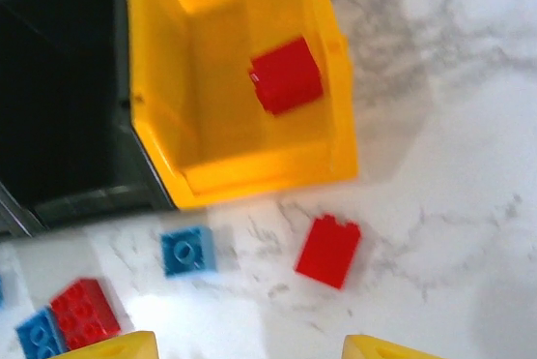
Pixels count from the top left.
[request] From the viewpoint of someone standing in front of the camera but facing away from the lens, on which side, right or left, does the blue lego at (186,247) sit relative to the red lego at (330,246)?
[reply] left
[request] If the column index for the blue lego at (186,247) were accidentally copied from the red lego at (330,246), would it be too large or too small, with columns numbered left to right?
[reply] too large
